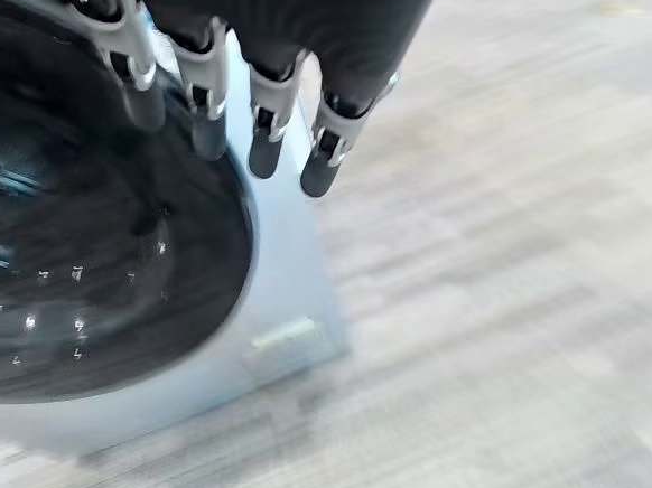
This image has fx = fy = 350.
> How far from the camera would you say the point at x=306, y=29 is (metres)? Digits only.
0.069
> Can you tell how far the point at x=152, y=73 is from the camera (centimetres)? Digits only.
11.3
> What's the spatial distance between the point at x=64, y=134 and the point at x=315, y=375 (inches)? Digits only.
18.7
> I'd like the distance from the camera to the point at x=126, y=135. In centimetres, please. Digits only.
21.4
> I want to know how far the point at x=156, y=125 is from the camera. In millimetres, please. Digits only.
138
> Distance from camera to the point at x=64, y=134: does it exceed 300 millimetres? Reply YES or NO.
NO.
